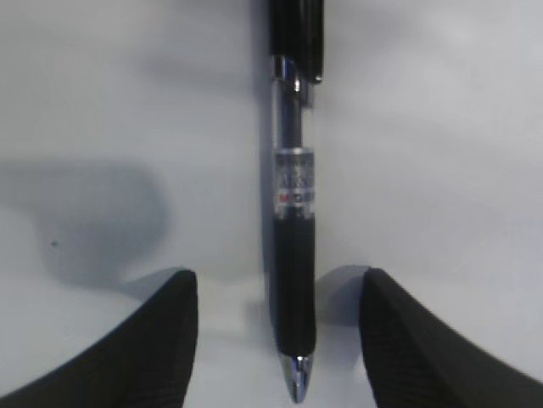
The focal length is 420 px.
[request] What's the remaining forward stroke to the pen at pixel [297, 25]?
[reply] 0.9 cm
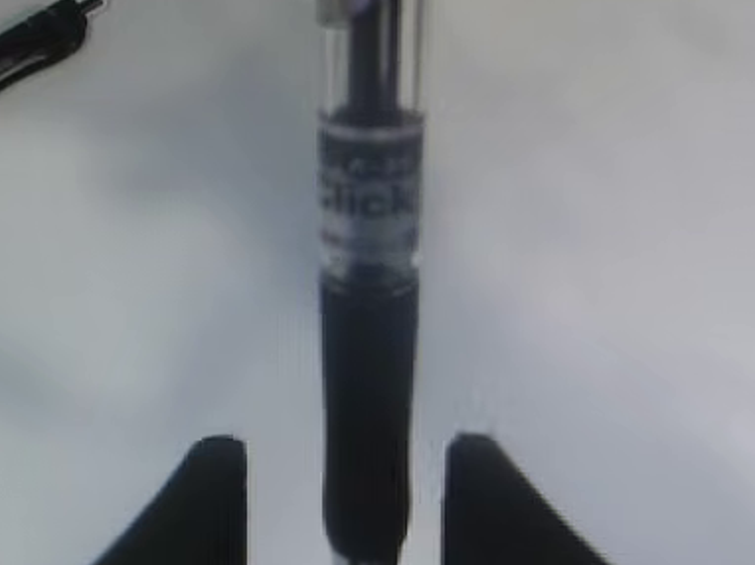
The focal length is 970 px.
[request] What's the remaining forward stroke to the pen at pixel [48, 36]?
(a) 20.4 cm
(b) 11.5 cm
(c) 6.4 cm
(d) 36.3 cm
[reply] a
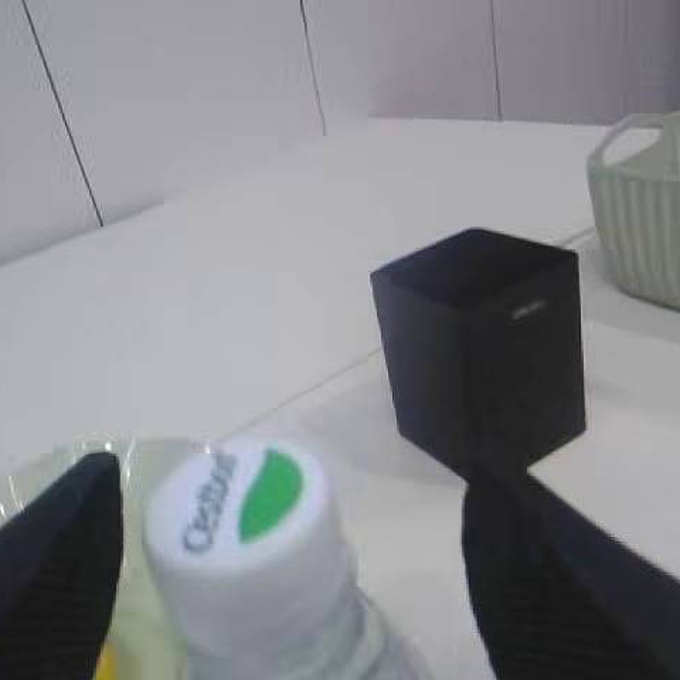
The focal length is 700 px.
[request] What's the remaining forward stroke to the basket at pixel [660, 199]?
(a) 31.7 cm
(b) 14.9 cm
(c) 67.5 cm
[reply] a
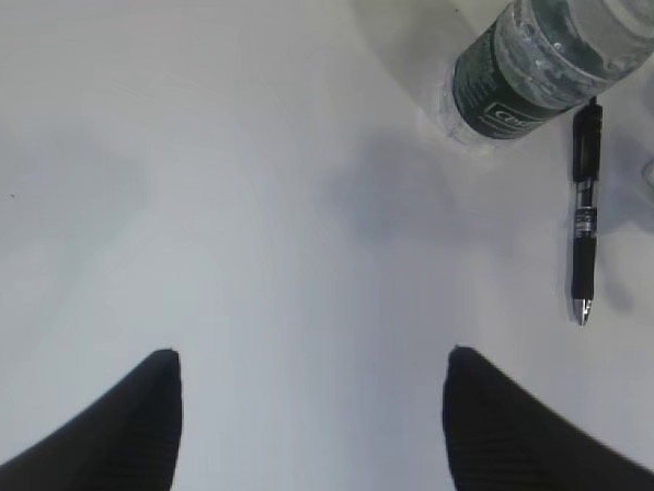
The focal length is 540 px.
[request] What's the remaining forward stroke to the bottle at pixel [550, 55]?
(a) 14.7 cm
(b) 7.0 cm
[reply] a
